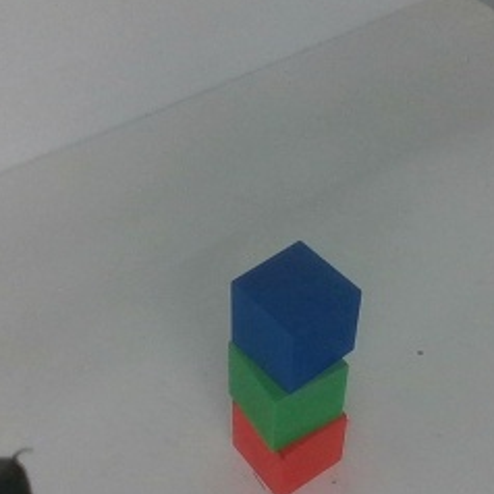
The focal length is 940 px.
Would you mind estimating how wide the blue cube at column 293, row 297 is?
0.069 meters, roughly.

